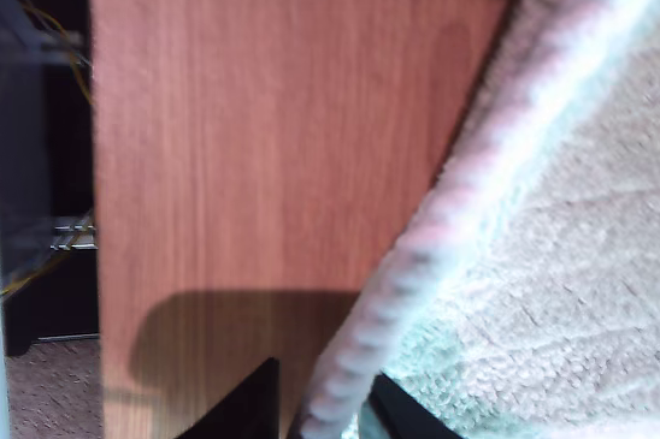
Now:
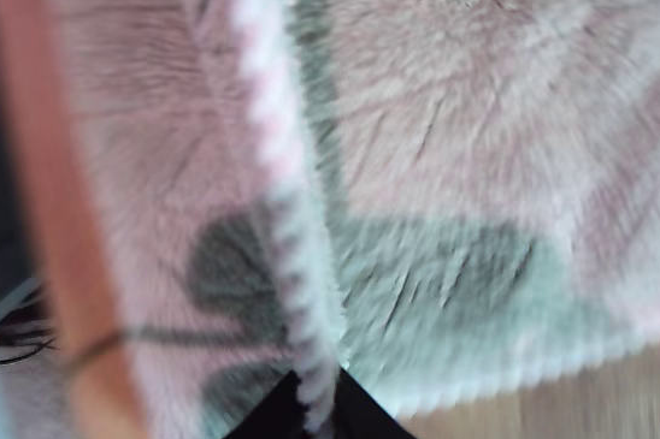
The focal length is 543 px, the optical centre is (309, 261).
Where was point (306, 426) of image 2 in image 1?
on the gripper
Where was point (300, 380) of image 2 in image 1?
on the gripper
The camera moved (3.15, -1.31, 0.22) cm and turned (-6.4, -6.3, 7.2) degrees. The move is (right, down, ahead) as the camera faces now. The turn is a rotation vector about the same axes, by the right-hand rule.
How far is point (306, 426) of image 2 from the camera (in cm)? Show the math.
Match in image 1: it moves with the camera, so can't triangulate
Depth ~ 10.5 cm
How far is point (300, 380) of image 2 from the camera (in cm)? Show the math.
Match in image 1: it moves with the camera, so can't triangulate
Depth ~ 11.5 cm
